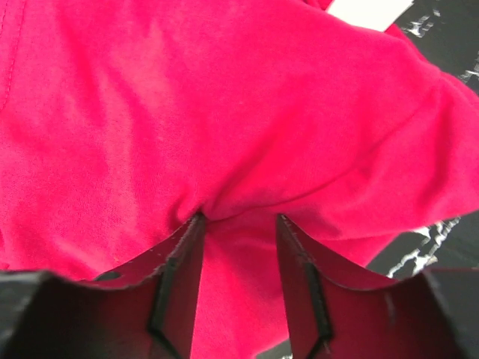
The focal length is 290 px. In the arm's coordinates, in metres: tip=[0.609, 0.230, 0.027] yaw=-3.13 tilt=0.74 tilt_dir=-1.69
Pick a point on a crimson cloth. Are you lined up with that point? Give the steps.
Crimson cloth: at (150, 114)
Going straight down, the gripper lands at: (238, 220)
Gap right in the image ≈ -0.039 m
Gap up in the image ≈ 0.052 m
Image right, in the arm's axes = (cos(yaw), sin(yaw)) = (cos(-3.13), sin(-3.13)) = (-1.000, -0.012)
Image up, in the arm's axes = (-sin(yaw), cos(yaw)) = (0.012, -1.000)
Move = gap right * image right + gap up * image up = -0.039 * (-1.000, -0.012) + 0.052 * (0.012, -1.000) = (0.040, -0.052) m
Target = tip + move = (0.609, 0.230) + (0.040, -0.052) = (0.649, 0.178) m
Distance to move = sqrt(0.040^2 + (-0.052)^2) = 0.066 m
Lined up (within 0.02 m)? 0.066 >= 0.02, so no
